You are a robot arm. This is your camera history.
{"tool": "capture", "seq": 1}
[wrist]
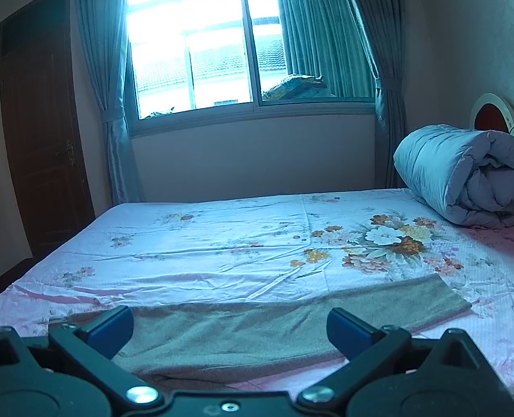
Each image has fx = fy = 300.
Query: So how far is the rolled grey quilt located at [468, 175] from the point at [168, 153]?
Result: 1.56m.
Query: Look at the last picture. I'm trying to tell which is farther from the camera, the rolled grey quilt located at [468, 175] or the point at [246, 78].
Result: The point at [246, 78].
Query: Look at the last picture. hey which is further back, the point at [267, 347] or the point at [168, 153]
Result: The point at [168, 153].
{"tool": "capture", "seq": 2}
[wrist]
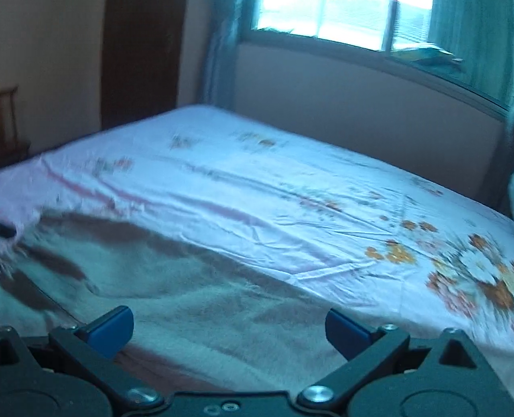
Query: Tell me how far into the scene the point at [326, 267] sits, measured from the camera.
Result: 0.45m.
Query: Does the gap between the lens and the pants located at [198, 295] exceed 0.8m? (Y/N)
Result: N.
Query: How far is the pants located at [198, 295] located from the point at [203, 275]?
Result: 0.04m.
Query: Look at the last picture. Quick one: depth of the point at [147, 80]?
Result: 1.81m.
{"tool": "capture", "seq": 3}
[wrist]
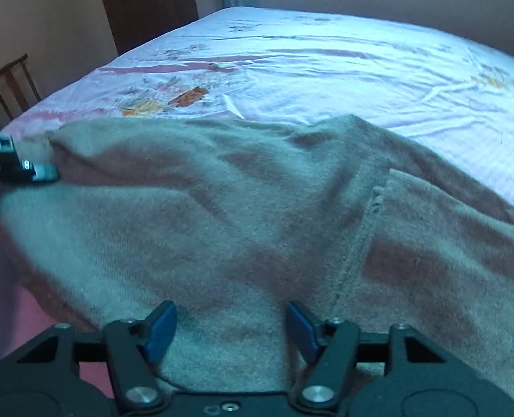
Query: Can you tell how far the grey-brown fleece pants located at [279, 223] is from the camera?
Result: 0.18m.
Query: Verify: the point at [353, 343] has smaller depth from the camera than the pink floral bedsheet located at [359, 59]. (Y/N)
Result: Y.
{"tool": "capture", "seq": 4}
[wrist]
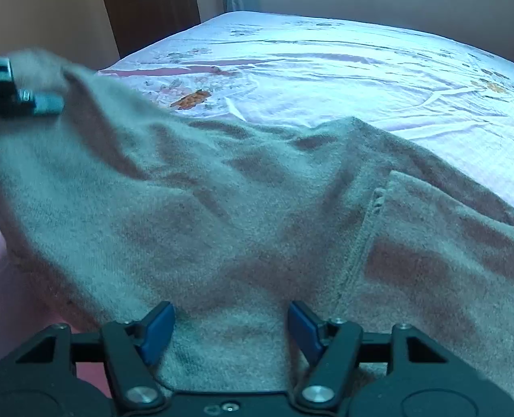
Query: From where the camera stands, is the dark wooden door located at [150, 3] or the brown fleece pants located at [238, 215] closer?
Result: The brown fleece pants.
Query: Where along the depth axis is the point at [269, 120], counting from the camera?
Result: 0.32m.
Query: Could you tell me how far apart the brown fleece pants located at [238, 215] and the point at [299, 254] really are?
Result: 0.05m.
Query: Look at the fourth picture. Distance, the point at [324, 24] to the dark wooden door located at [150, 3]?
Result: 1.41m.
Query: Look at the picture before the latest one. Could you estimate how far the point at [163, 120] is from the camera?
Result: 0.29m.
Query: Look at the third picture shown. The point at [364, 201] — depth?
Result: 0.19m.
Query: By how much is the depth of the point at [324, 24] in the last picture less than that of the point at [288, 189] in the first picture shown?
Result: 0.91m.
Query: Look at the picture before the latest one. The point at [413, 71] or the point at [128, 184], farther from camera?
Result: The point at [413, 71].
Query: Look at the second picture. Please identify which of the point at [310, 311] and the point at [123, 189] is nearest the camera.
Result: The point at [310, 311].
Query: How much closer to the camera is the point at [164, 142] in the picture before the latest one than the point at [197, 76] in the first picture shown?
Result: 1.52m.
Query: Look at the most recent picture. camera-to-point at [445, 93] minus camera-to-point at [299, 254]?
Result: 0.20m.
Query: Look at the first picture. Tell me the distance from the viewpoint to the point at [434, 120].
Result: 1.58m.
